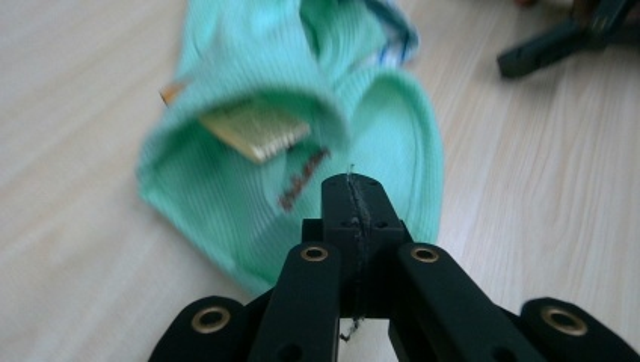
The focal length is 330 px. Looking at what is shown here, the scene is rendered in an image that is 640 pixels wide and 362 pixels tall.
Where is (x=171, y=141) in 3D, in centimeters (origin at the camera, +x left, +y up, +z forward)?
(5.9, 1.6, 12.9)

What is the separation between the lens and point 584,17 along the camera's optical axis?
0.580ft

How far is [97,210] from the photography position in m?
0.14

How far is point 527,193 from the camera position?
17.0cm

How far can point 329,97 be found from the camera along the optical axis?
0.370 ft

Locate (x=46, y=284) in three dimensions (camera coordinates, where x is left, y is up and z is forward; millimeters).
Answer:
(103, -39, 122)

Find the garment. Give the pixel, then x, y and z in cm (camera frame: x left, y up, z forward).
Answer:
(302, 91), at (0.6, 3.3, 12.1)

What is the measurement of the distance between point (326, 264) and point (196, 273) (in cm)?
8.3

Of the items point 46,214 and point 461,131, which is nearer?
point 46,214

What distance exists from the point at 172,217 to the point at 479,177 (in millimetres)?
149

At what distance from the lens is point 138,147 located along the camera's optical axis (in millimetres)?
152

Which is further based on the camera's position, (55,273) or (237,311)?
(55,273)

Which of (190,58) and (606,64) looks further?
(606,64)

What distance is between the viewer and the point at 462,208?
16.1cm

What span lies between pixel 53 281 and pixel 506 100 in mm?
245

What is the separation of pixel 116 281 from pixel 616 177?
25.5 cm

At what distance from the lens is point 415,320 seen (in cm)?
6.4

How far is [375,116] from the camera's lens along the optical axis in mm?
174
